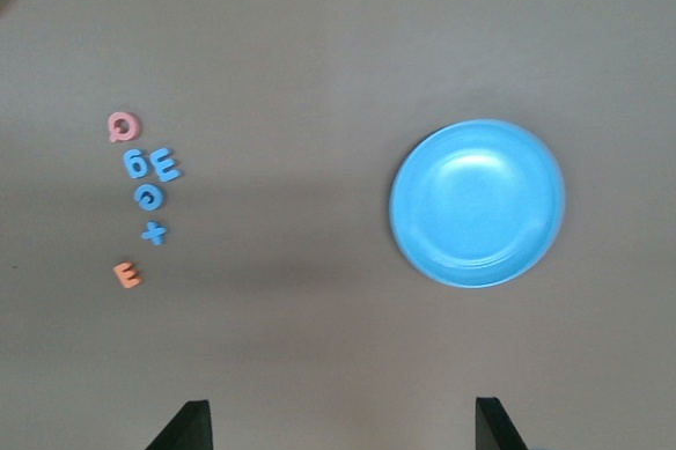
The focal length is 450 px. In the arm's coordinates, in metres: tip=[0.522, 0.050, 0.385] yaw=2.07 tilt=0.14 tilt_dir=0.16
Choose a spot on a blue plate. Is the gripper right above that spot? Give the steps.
Blue plate: at (477, 194)
Where the gripper would land: (375, 212)
Error right in the picture ≈ 0.122 m
Error up in the picture ≈ 0.020 m
Picture right, in the arm's axes = (cos(yaw), sin(yaw)) = (cos(2.07), sin(2.07)) = (-0.479, 0.878)
Picture up, in the arm's axes = (-sin(yaw), cos(yaw)) = (-0.878, -0.479)
Move = error right * picture right + error up * picture up = 0.122 * (-0.479, 0.878) + 0.020 * (-0.878, -0.479) = (-0.076, 0.098) m
Goal = tip + move = (0.522, 0.050) + (-0.076, 0.098) = (0.446, 0.148) m
Distance to move = sqrt((-0.076)^2 + 0.098^2) = 0.124 m
Lined up (within 0.02 m)? 0.124 >= 0.02, so no
